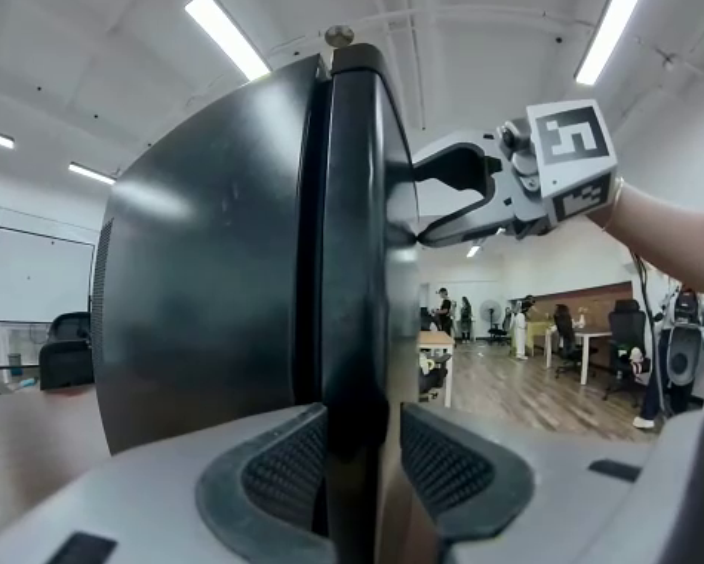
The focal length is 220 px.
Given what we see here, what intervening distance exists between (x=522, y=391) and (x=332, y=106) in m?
3.707

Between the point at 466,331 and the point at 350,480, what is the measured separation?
5.619m

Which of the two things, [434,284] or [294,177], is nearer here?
[294,177]

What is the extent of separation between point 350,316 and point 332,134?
0.097m

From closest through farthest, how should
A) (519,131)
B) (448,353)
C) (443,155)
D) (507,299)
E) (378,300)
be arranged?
(378,300), (519,131), (443,155), (448,353), (507,299)

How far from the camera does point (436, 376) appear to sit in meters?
2.010

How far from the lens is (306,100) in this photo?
0.379ft

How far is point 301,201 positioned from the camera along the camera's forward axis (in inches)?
4.26

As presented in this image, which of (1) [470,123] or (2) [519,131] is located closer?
(2) [519,131]

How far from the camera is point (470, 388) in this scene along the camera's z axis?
2.820 m

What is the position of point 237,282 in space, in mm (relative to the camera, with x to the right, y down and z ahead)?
(-59, 0, 110)

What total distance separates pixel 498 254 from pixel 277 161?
5879mm

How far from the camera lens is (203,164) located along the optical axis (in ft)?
0.418

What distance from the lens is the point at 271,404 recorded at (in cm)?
10.0

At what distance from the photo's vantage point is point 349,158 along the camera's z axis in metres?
0.107

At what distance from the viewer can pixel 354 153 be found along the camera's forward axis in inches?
4.21

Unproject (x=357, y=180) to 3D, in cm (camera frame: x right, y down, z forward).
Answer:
(0.3, -5.0, 10.5)

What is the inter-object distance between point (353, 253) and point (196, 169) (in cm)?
12.7

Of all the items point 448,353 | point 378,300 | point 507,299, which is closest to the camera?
point 378,300

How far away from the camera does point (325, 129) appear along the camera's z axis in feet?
0.363

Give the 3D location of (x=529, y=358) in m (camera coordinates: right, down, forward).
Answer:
(3.992, 1.700, 4.026)

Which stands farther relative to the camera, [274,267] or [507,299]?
[507,299]

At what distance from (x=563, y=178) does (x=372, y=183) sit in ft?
0.502
